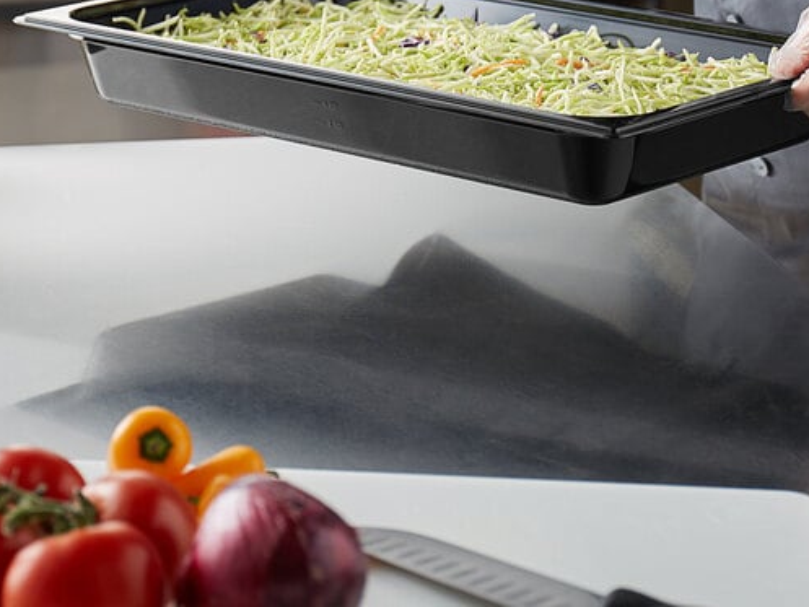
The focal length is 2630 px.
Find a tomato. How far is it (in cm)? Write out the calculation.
Position in the image: (147, 511)
Edges: (103, 477), (189, 545)
Size in the image = sqrt((189 - 103)^2 + (545 - 477)^2) = 110 px
Physical size: about 5.4 cm
Depth = focal length * physical size / size in the image = 2630 * 5.4 / 110 = 129.1 cm
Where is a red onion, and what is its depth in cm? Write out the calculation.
Position in the image: (272, 550)
Edges: (191, 549), (363, 555)
Size in the image = sqrt((363 - 191)^2 + (555 - 549)^2) = 172 px
Physical size: about 8.3 cm
Depth = focal length * physical size / size in the image = 2630 * 8.3 / 172 = 126.9 cm
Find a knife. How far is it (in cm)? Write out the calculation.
Position in the image: (482, 572)
Edges: (362, 542), (668, 604)
Size in the image = sqrt((668 - 362)^2 + (604 - 542)^2) = 312 px
Physical size: about 17.1 cm
Depth = focal length * physical size / size in the image = 2630 * 17.1 / 312 = 144.1 cm
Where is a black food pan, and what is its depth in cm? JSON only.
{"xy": [433, 114], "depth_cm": 177.9}
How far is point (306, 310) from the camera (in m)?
1.853
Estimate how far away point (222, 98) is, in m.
1.905
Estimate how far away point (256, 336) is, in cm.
180.1
